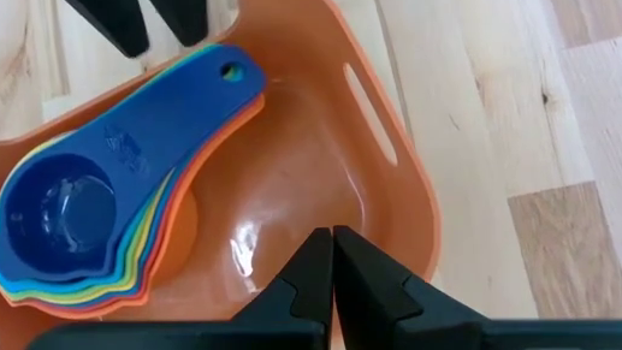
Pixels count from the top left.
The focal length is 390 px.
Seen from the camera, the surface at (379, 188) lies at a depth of 22 cm.
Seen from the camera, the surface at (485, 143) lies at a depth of 22 cm.
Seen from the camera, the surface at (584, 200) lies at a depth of 21 cm.
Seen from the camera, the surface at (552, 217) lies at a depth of 21 cm.
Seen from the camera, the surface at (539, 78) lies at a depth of 23 cm.
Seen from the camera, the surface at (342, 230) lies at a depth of 10 cm.
